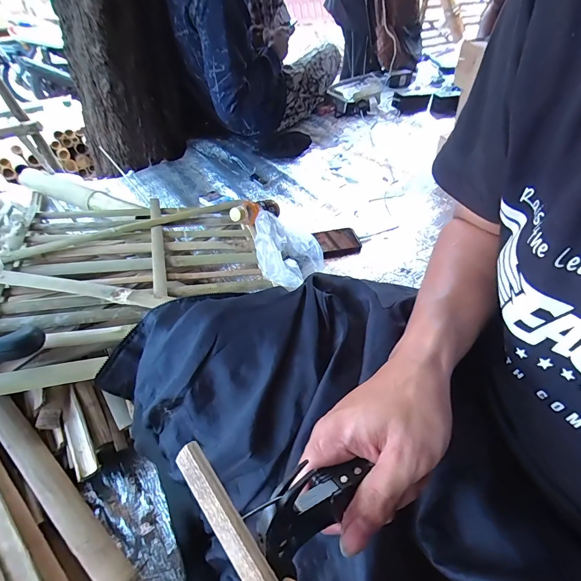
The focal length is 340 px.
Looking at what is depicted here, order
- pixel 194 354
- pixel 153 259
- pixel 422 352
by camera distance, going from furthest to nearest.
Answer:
pixel 153 259
pixel 194 354
pixel 422 352

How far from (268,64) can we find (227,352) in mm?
978

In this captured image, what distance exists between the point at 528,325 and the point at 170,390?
0.337 m

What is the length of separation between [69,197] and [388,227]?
0.859 metres

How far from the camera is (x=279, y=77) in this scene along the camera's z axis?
1.197m

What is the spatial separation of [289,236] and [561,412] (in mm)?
578

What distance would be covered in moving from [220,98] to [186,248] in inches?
20.80

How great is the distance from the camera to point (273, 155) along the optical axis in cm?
110.3

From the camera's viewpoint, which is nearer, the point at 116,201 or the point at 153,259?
the point at 153,259

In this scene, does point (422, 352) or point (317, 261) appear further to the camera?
point (317, 261)

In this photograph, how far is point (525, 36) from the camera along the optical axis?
198 millimetres

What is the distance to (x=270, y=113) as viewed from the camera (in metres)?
1.242

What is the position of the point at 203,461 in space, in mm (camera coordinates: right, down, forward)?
(-41, 81, 162)

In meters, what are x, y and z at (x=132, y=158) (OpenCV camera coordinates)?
(-0.474, -0.397, 1.032)

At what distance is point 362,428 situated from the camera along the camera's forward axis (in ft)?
0.680

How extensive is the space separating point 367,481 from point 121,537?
15.37 inches

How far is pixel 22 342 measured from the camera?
42.8 centimetres

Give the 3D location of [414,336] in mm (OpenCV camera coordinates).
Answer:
(93, 34, 258)

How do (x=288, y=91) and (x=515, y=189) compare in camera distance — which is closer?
(x=515, y=189)

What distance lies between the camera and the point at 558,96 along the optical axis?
0.199 m

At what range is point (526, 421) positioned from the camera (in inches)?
11.63

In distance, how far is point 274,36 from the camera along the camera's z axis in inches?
43.23

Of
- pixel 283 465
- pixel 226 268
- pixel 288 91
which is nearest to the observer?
pixel 283 465
